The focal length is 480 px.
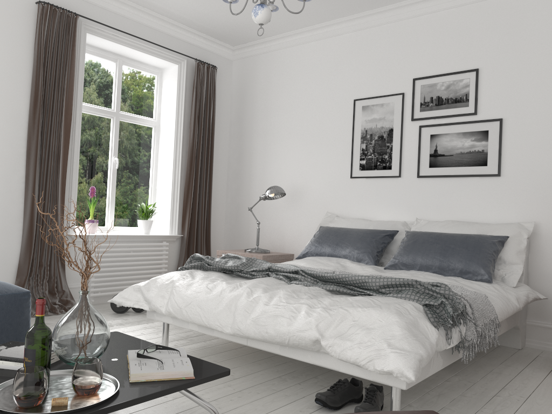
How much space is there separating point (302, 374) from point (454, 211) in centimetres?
219

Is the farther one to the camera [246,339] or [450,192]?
[450,192]

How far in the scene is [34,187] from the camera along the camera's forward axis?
4.12 metres

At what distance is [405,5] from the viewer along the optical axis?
4540 millimetres

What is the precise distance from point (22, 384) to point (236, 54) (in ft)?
17.1

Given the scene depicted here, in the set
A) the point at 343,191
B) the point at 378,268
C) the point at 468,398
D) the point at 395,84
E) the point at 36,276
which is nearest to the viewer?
the point at 468,398

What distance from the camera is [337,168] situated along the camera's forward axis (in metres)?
5.01

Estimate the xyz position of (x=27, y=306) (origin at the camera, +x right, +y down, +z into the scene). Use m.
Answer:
(-1.63, 0.65, 3.12)

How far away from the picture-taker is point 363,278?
263cm

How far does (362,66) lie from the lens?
4.88 meters

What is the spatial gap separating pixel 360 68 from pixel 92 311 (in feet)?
12.7

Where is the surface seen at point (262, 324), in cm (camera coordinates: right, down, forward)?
(-7, 60, 245)

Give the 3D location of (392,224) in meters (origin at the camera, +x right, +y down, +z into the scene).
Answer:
(1.07, 0.16, 4.36)

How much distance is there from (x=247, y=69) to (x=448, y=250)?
3486 millimetres

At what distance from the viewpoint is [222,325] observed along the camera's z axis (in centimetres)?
264

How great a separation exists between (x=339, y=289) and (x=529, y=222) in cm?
197

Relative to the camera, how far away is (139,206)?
5465 mm

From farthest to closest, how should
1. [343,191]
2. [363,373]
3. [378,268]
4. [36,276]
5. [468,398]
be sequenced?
[343,191]
[36,276]
[378,268]
[468,398]
[363,373]

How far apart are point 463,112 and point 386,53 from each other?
102 cm

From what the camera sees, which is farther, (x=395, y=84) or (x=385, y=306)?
(x=395, y=84)

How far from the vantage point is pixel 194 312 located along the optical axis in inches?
110

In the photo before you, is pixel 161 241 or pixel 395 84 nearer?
pixel 395 84

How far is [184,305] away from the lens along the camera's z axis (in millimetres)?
2862
